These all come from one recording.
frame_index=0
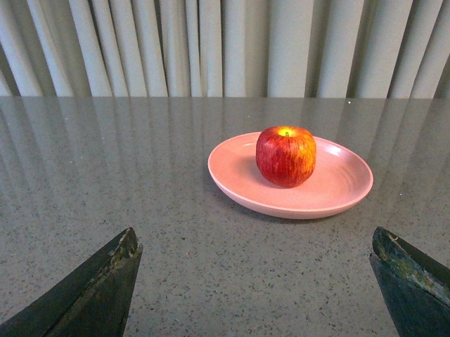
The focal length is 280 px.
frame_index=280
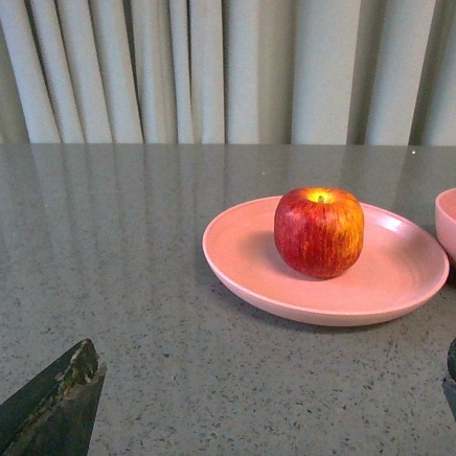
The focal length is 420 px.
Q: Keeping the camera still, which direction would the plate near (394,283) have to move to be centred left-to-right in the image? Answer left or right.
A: Left.
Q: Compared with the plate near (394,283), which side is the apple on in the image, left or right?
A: Left.
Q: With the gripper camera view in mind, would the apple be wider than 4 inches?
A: No.
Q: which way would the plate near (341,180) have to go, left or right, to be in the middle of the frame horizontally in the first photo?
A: Left.
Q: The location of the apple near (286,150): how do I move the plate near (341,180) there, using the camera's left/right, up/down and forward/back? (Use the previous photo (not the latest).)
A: Left: 3.0 inches, up: 1.3 inches and back: 1.7 inches.
